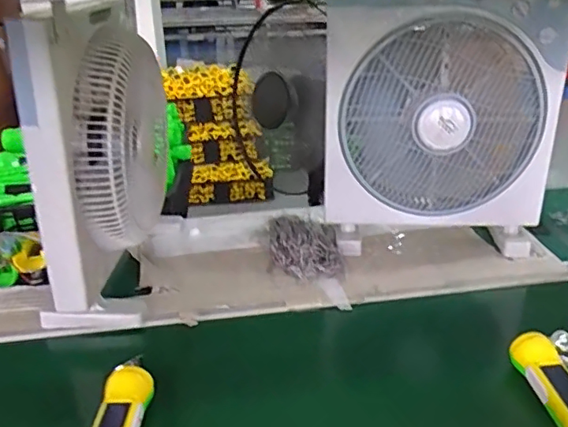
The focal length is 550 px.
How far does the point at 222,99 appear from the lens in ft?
8.784

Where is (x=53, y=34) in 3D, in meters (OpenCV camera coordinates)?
(-0.261, -0.203, 0.620)

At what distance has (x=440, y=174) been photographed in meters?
0.909

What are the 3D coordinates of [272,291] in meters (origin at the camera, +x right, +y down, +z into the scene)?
(-0.018, 0.121, 0.847)

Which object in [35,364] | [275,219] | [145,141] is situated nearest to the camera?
[35,364]

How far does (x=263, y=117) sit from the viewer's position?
4.029ft

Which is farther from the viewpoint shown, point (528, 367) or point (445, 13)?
point (445, 13)

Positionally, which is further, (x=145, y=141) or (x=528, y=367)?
(x=145, y=141)

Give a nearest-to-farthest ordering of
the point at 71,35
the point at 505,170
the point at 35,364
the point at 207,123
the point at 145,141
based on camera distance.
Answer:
the point at 71,35 < the point at 35,364 < the point at 145,141 < the point at 505,170 < the point at 207,123

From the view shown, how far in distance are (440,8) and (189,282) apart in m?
0.576

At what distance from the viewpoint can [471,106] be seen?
33.64 inches

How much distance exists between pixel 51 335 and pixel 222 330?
0.239 meters

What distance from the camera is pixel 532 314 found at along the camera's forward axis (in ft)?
3.130

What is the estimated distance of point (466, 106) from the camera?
855 millimetres

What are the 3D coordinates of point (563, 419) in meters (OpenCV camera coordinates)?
(0.301, 0.221, 0.590)

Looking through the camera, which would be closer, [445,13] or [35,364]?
[35,364]

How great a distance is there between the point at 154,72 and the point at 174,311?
0.357 m

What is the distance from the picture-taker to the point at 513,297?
3.158ft

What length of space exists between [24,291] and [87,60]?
15.13 inches

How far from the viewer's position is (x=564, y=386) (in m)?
0.665

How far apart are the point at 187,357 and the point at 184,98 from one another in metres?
2.011

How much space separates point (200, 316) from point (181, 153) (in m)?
0.553

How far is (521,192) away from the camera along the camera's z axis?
0.923 m
